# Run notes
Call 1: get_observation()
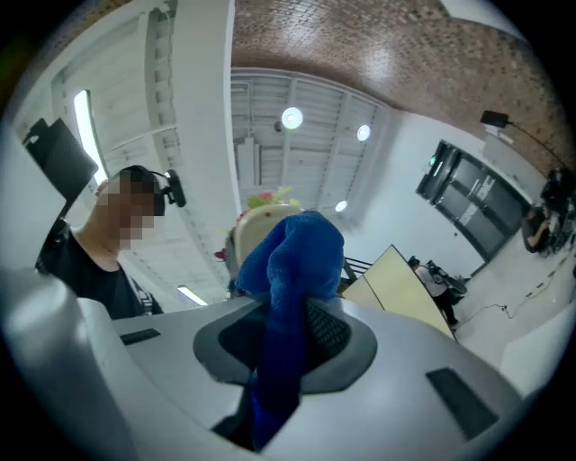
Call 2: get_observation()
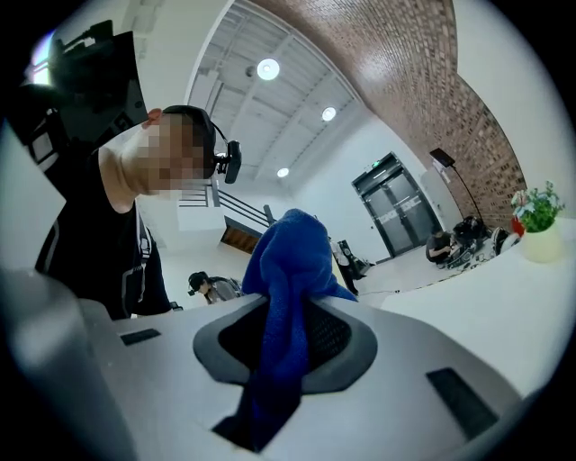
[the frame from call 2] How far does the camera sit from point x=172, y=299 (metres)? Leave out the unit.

2.70

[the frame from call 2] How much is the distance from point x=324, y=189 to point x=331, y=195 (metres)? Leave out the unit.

0.48

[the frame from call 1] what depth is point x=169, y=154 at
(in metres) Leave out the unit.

1.15

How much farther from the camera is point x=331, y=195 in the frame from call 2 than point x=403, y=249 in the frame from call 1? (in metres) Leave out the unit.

1.44

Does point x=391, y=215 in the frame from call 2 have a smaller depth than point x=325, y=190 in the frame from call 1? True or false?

True.

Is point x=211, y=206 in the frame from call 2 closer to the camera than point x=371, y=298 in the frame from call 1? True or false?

False.

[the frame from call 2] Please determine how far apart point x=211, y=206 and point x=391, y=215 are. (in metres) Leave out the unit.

5.64

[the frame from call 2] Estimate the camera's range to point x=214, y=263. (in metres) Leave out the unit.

3.86

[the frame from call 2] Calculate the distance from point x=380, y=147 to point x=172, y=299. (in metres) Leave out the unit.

7.99

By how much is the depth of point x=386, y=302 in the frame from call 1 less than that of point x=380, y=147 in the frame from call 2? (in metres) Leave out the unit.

1.98

